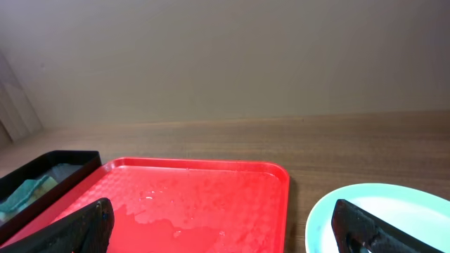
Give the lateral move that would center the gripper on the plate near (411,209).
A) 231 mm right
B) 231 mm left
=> A) 231 mm right
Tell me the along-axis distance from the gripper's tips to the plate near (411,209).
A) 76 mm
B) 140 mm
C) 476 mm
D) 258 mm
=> B) 140 mm
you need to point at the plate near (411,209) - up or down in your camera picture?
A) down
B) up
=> A) down
